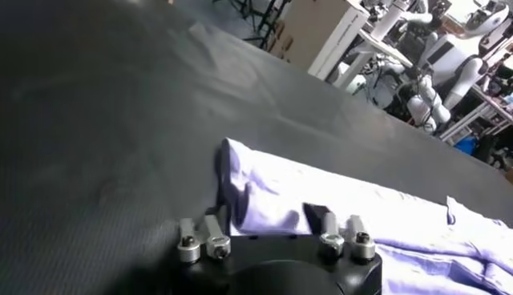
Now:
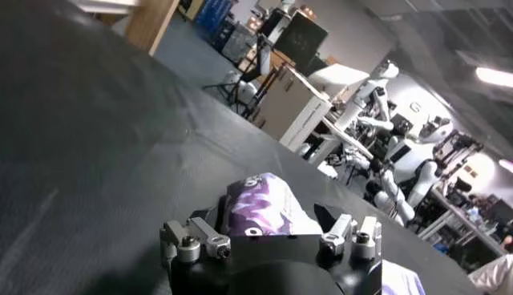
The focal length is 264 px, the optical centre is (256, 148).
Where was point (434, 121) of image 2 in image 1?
[486, 8]
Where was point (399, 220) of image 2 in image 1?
[432, 122]
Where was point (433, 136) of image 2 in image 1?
[482, 27]
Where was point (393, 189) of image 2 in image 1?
[431, 94]
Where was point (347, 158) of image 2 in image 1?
[379, 64]
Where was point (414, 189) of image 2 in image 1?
[453, 90]
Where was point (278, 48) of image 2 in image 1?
out of view
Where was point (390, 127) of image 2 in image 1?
[429, 19]
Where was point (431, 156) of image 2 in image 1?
[477, 51]
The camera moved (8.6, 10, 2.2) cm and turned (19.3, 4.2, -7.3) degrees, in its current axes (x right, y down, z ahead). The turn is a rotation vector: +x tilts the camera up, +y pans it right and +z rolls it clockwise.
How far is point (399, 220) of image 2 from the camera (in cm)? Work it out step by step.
Same point in image 1: (432, 122)
Lens distortion: small
Without the rotation = (432, 122) rotated by (-19.3, -4.2, 7.3) degrees = (407, 233)
Disparity in y = 233 - 220 = 13 px
Pixels from centre = 233 - 148 = 85 px
Depth = (focal length × move down - pixels from centre × move ahead) / disparity = (264 × 10 - 85 × 2.2) / 13 = (2640 - 187) / 13 = 2453 / 13 = 188.7 cm
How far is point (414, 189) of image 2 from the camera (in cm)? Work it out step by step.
Same point in image 1: (453, 90)
Lens distortion: small
Without the rotation = (453, 90) rotated by (-19.3, -4.2, 7.3) degrees = (424, 203)
Disparity in y = 203 - 189 = 14 px
Pixels from centre = 203 - 148 = 55 px
Depth = (focal length × move down - pixels from centre × move ahead) / disparity = (264 × 10 - 55 × 2.2) / 14 = (2640 - 121) / 14 = 2519 / 14 = 179.9 cm
